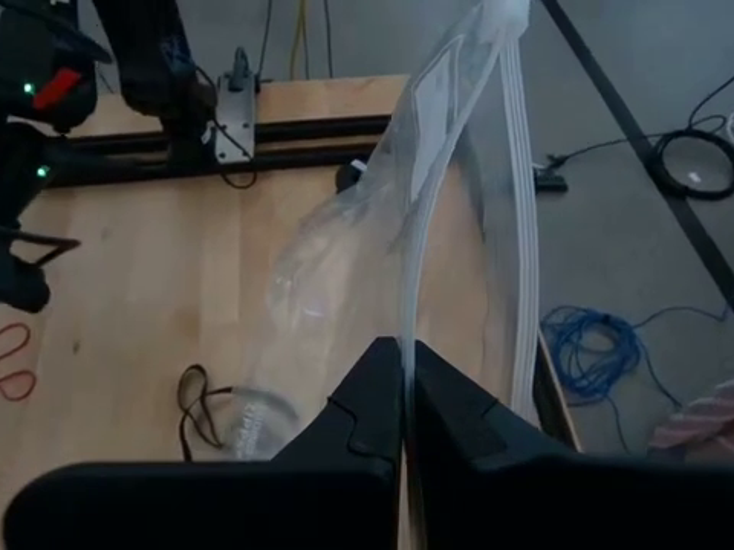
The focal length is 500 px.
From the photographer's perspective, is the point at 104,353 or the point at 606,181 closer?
the point at 104,353

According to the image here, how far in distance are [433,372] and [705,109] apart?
2342mm

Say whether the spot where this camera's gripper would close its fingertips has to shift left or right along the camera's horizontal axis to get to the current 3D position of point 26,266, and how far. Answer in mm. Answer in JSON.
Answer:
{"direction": "left", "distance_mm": 285}

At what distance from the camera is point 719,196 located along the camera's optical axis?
1.681 m

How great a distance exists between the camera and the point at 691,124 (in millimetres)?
1889

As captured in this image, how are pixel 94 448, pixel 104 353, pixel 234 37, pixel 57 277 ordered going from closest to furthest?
pixel 94 448 < pixel 104 353 < pixel 57 277 < pixel 234 37

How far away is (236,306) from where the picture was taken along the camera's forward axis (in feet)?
1.844

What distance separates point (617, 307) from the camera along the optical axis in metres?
1.431

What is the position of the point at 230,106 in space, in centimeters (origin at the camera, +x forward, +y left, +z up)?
(70.1, 19.6, 24.1)

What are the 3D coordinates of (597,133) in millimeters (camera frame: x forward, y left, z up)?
(1838, -838, 516)

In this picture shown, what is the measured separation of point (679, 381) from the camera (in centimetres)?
131.5

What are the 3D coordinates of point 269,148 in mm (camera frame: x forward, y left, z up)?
(689, 136, 176)

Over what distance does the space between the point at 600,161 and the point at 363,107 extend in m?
1.309

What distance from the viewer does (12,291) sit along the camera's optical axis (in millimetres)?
371

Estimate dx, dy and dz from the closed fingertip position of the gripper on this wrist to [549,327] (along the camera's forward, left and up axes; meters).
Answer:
(1.270, -0.493, -0.126)

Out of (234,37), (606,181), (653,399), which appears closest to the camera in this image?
(653,399)

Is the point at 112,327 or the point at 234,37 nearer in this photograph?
the point at 112,327

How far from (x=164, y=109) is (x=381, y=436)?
59.3cm

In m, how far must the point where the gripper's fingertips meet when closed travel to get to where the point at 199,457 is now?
0.429

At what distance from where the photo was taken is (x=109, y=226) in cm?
61.4

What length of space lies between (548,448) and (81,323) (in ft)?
1.936

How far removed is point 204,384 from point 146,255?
0.617 feet

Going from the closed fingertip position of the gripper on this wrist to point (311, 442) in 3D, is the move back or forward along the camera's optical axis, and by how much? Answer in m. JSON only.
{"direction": "back", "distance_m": 0.047}

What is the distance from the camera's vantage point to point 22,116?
36.3cm

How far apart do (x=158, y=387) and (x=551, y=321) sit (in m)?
1.142

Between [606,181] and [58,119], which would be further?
[606,181]

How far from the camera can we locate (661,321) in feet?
4.631
